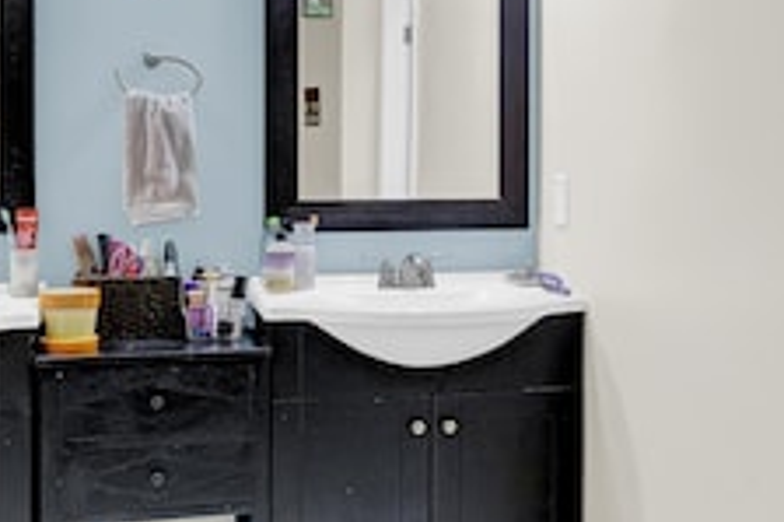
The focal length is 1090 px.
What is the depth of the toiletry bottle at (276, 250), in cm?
283.2
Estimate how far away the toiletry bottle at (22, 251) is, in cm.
272.9
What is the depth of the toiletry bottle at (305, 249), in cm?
287.5
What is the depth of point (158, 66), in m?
2.906
